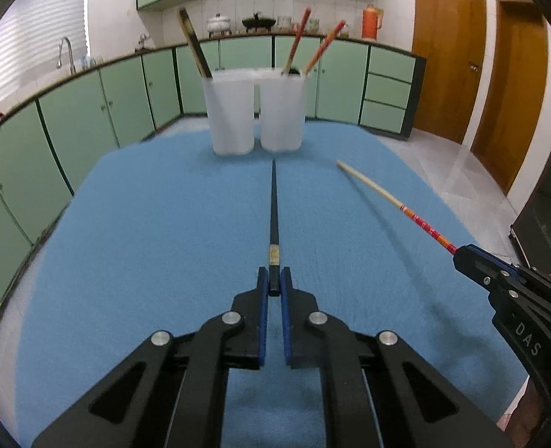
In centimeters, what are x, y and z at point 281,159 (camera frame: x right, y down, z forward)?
(0.9, -9.6, 32.9)

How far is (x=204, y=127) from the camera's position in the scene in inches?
68.67

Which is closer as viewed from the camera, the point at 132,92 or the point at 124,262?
the point at 124,262

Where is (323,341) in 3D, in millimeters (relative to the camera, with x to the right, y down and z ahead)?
(17, 41, 71)

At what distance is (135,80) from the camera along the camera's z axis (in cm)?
121.1

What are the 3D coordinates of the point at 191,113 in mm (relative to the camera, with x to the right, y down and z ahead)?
(-832, -1095, 1948)

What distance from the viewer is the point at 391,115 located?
1534mm

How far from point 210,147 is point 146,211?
0.17m

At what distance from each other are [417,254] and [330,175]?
6.23 inches

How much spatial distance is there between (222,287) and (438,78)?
8.697ft

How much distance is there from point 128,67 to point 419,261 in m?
1.91

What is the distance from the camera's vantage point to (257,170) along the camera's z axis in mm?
307

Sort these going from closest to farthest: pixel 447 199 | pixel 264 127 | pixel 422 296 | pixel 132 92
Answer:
1. pixel 422 296
2. pixel 264 127
3. pixel 447 199
4. pixel 132 92

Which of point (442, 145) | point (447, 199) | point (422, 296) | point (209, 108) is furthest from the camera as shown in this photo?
point (442, 145)

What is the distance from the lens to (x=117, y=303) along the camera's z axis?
16.1 centimetres

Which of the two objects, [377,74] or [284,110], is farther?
[377,74]

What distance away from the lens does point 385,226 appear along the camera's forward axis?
234 mm

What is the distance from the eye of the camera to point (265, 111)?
29.9cm

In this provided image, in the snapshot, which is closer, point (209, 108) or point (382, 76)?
point (209, 108)

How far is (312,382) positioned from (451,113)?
9.184 ft

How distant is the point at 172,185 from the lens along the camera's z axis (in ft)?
0.94

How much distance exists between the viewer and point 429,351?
133 mm

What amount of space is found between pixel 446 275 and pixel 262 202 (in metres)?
0.22
